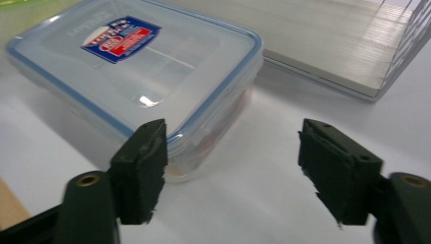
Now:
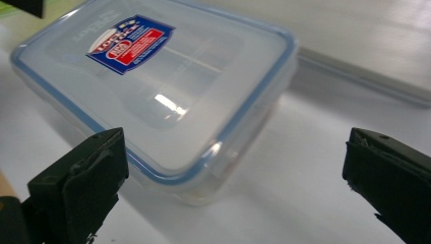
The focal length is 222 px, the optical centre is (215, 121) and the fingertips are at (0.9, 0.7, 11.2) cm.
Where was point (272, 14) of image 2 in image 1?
[248, 23]
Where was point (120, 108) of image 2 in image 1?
[112, 91]
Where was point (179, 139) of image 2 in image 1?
[162, 116]
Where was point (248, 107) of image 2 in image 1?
[220, 91]
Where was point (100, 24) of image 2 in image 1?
[93, 22]
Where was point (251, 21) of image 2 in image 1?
[226, 25]
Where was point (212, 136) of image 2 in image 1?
[190, 114]
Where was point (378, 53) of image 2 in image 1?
[333, 57]
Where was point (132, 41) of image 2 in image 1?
[123, 36]
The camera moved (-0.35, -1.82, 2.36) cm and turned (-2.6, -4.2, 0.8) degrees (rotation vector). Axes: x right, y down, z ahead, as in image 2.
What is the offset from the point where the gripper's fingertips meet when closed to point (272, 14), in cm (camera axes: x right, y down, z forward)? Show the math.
Match in image 1: (248, 23)
Lens distortion: small
With the camera's turn undone = (248, 23) rotated by (2.6, 4.2, -0.8) degrees = (264, 9)
Parallax in x = 264 − 272 = -8 px, too small to triangulate
Depth ≈ 23.5 cm
Right of the camera ≈ 6.2 cm
Down from the camera ≈ -11.4 cm
Offset = (right, down, depth) − fingertips = (6.2, -11.4, 23.5) − (0.9, 0.7, 11.2) = (5.3, -12.1, 12.3) cm
Between the fingers? no
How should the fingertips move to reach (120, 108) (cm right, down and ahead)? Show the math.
Match in image 1: (112, 91)
Lens distortion: small
With the camera's turn undone = (112, 91) rotated by (2.6, 4.2, -0.8) degrees = (130, 83)
Parallax in y = 83 − 108 = -25 px
Pixels from centre = 83 − 121 = -38 px
Depth = (focal length × move down − pixels from centre × move ahead) / parallax = (222 × (-1.82) − (-38) × 2.36) / (-25) = (-404.04 − (-89.68)) / (-25) = -314.36 / (-25) = 12.6 cm
Right of the camera = (x − centre x) × depth / focal length = (120 − 215) × 12.6 / 222 = -5.4 cm
Down from the camera = (y − centre y) × depth / focal length = (108 − 121) × 12.6 / 222 = -0.7 cm
Offset = (right, down, depth) − fingertips = (-5.4, -0.7, 12.6) − (0.9, 0.7, 11.2) = (-6.3, -1.4, 1.4) cm
Between the fingers? no
